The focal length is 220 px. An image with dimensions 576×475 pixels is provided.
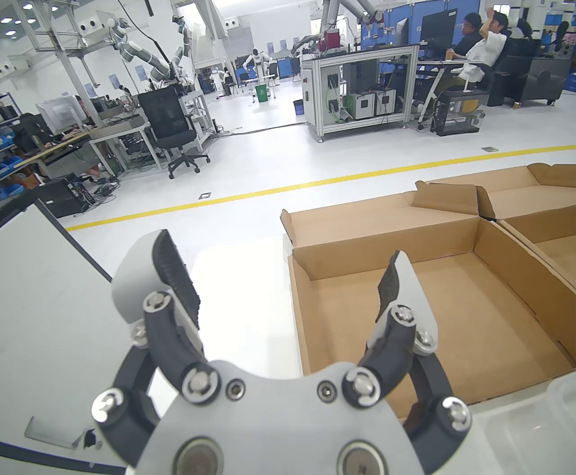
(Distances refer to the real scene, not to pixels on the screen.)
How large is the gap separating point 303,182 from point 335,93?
1.511 metres

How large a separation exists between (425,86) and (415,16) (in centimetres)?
87.4

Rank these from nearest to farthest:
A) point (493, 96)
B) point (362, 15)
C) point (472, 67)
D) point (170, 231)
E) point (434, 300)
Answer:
point (434, 300), point (170, 231), point (472, 67), point (362, 15), point (493, 96)

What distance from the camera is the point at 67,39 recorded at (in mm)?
2952

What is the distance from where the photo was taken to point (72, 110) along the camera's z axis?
3019 millimetres

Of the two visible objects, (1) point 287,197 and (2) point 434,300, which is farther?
(1) point 287,197

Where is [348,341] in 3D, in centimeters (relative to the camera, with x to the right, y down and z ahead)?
(9.1, 13.4, 28.2)

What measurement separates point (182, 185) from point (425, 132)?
3.138m

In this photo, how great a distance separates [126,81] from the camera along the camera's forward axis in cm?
398.6

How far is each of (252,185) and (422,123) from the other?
2.461 meters

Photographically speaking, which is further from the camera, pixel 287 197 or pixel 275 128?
pixel 275 128

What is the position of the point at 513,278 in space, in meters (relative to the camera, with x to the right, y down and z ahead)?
(0.335, 0.054, 0.286)

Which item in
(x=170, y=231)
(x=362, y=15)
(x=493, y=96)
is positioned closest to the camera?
(x=170, y=231)

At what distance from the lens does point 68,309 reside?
0.409 metres

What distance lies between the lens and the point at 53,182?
245.9cm

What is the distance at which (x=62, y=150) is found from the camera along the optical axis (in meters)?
2.871

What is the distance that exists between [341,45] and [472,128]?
6.394ft

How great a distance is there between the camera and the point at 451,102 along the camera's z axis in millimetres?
2344

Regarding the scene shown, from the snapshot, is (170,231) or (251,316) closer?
(251,316)

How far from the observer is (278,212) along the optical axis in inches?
73.93

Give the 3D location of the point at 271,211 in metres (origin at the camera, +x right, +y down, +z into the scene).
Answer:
(-0.080, -0.264, 1.915)

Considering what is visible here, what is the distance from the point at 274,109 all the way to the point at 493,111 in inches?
151.60

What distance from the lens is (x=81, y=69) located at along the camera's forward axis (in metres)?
3.613
